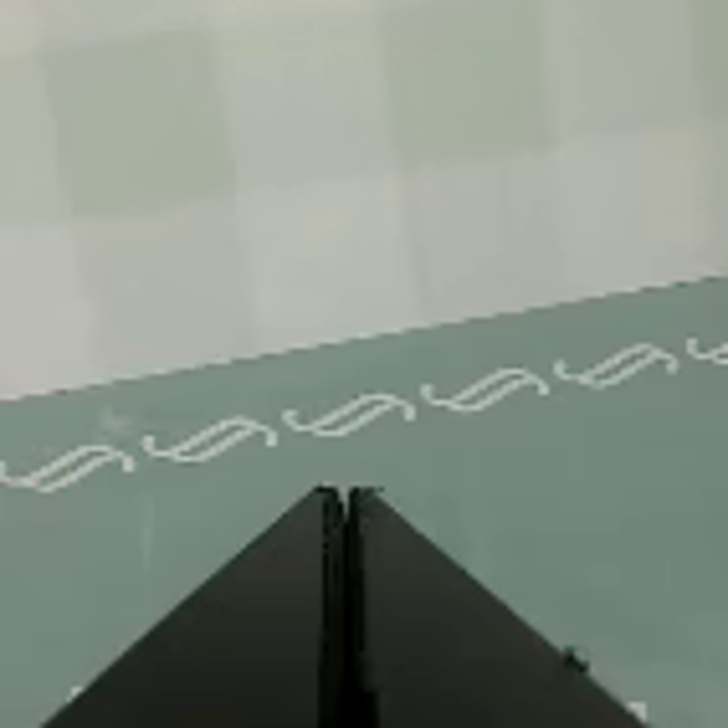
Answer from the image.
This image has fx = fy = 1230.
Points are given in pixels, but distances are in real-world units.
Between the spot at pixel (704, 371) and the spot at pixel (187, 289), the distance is 0.136 metres.
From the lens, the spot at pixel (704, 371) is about 0.323 metres away.
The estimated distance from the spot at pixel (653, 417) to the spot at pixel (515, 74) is 0.096 metres.
